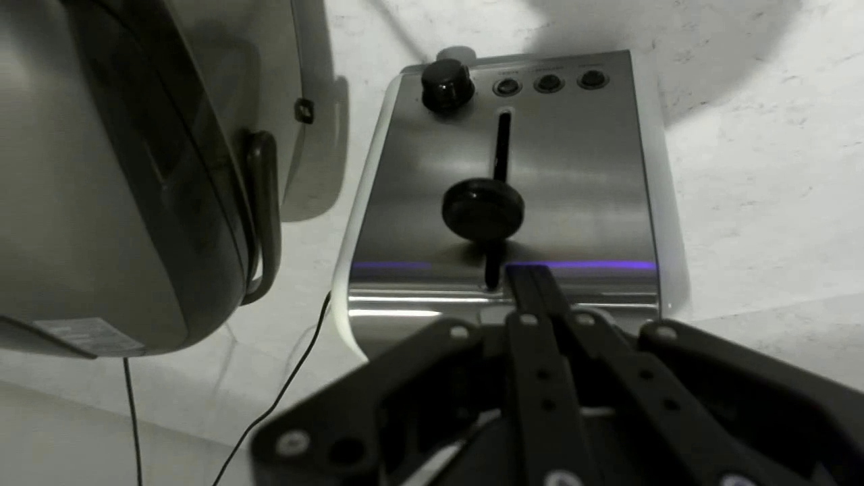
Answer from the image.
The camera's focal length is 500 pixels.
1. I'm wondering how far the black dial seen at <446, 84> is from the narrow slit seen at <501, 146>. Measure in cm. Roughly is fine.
Somewhere around 4 cm.
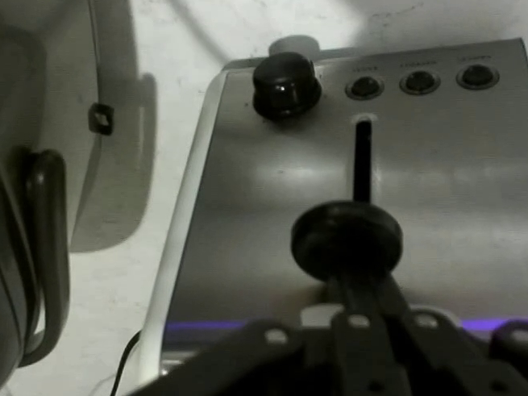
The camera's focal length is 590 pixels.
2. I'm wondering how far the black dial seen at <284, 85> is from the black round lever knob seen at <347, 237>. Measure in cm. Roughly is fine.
Somewhere around 9 cm.
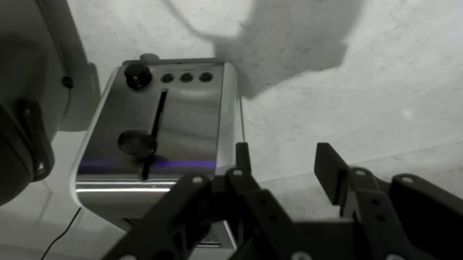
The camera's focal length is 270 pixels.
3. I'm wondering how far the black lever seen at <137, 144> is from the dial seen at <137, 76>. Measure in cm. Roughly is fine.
Somewhere around 10 cm.
